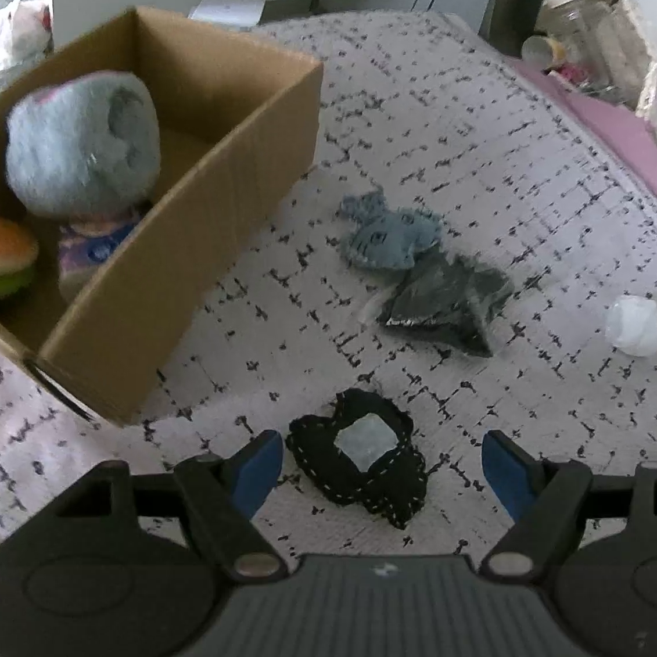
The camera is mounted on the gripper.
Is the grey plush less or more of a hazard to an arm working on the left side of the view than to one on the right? more
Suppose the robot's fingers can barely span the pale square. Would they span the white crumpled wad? no
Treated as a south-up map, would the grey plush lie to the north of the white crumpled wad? no
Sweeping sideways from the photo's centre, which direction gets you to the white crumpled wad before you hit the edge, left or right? right
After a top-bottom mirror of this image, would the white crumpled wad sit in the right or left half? right
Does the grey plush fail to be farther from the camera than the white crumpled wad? yes
